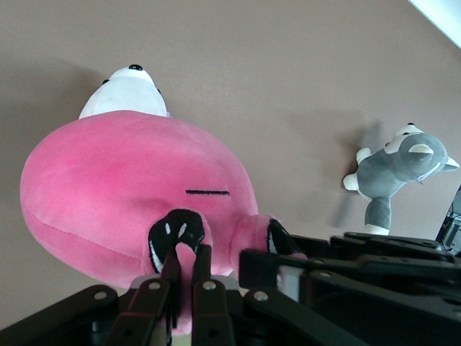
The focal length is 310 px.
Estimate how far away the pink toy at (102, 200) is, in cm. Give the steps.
Actual size ≈ 14.6 cm
Edge pixels: (23, 210), (250, 183)
Size in the image = sqrt((250 - 23)^2 + (210 - 183)^2) = 229 px
Depth = focal length * actual size / size in the image = 310 * 14.6 / 229 = 19.8 cm
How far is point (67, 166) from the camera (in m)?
0.20
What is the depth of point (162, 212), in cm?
18.6
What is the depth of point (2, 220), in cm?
45.1
